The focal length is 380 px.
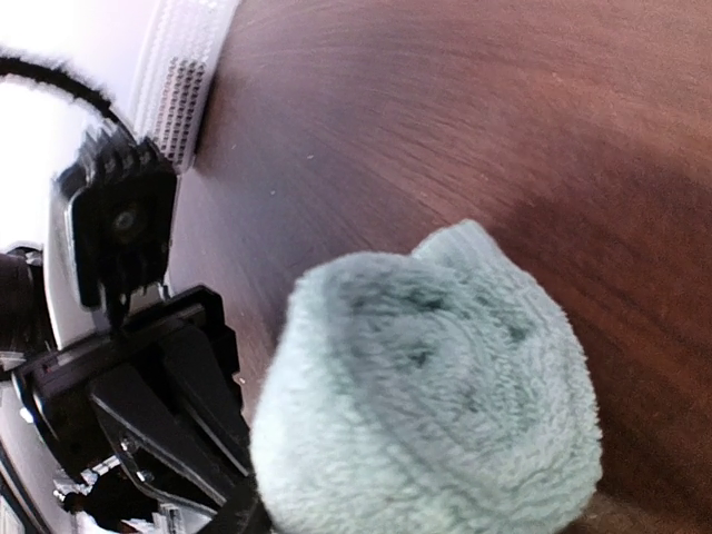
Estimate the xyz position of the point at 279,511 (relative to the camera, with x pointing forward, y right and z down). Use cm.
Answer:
(5.8, -1.5, 4.5)

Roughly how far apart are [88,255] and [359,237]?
9.3 centimetres

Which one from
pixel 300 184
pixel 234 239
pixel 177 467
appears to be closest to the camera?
pixel 177 467

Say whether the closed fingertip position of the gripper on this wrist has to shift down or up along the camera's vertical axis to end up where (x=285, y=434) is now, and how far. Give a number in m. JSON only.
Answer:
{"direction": "up", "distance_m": 0.024}

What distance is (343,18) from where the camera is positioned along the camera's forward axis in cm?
16.6

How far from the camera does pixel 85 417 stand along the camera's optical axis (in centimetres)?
10.4

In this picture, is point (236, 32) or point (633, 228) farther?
point (236, 32)

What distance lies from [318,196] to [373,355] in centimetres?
11.3

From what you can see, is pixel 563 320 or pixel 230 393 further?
pixel 230 393

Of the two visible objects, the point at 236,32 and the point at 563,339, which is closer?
the point at 563,339

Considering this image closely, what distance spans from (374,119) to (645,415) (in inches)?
5.08

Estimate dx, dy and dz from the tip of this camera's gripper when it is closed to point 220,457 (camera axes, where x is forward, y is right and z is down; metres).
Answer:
(0.021, -0.050, 0.012)

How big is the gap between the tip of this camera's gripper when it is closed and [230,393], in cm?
5.7

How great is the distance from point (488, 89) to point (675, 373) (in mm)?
85

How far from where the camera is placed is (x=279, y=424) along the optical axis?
6.3cm

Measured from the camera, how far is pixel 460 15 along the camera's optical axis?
102 mm

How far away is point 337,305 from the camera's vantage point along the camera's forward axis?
0.241ft

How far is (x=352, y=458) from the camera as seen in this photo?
0.057m

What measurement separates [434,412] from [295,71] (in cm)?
21.1

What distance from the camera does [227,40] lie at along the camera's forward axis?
417 mm

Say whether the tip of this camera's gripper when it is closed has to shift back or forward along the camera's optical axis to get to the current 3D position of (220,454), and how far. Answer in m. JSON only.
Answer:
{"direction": "forward", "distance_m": 0.021}

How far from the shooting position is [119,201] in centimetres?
8.8

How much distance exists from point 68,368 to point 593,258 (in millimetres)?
162

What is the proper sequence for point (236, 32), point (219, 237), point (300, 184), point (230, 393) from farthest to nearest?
point (236, 32), point (219, 237), point (300, 184), point (230, 393)

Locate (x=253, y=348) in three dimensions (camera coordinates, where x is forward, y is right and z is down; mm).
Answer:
(230, -69, 54)

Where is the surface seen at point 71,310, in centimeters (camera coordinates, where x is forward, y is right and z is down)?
(11.4, -11.1, 1.8)

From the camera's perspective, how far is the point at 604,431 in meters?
0.063
